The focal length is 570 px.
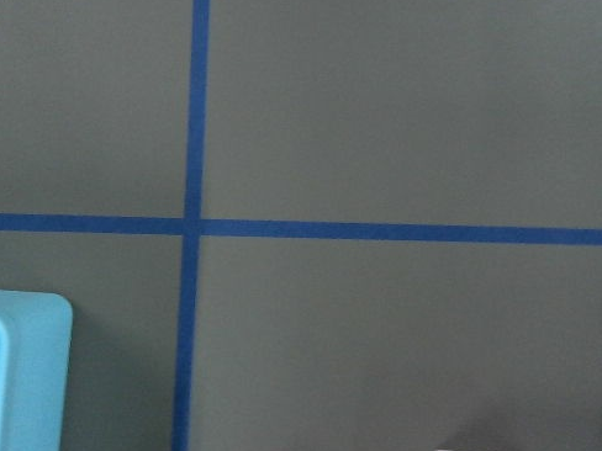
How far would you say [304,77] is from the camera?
1.116ft

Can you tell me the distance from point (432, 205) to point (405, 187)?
0.02 meters

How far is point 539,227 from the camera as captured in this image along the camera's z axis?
1.145 ft

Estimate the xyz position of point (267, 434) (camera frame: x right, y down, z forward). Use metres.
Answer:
(-0.020, 0.124, 0.347)

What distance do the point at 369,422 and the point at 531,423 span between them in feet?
0.33

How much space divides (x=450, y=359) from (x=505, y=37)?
199 millimetres

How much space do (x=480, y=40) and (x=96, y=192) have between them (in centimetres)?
24.8

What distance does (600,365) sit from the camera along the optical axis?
35.4 cm

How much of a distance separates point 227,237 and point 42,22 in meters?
0.17

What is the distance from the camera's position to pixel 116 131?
0.34 metres

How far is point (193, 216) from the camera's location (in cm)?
34.0

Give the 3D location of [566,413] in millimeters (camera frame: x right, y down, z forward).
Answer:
(163, 116, 354)

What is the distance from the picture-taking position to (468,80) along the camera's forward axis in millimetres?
344

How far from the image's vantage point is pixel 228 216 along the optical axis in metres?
0.34

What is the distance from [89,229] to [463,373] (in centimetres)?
24.0

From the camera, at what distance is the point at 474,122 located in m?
0.34

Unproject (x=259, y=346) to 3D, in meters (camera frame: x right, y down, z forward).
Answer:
(-0.025, 0.072, 0.345)

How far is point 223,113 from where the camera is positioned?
339 mm
